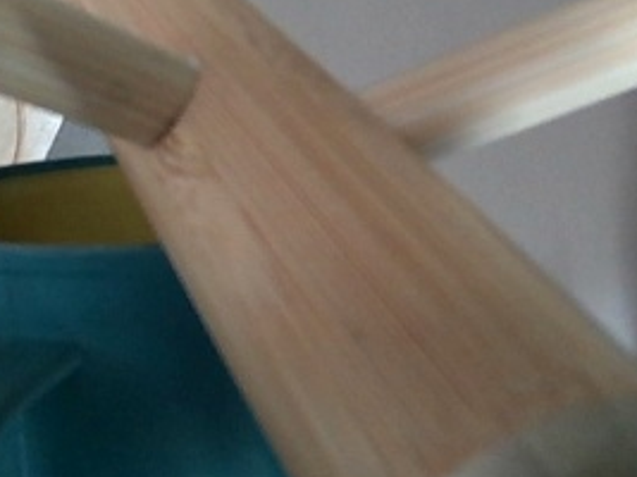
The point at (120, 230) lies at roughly 15.9 cm from the camera.
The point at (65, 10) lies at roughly 7.8 cm from the camera.
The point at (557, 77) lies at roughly 8.7 cm from the camera.
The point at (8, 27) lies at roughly 7.3 cm from the camera.
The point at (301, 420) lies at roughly 6.4 cm from the camera.
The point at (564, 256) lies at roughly 51.9 cm from the camera.
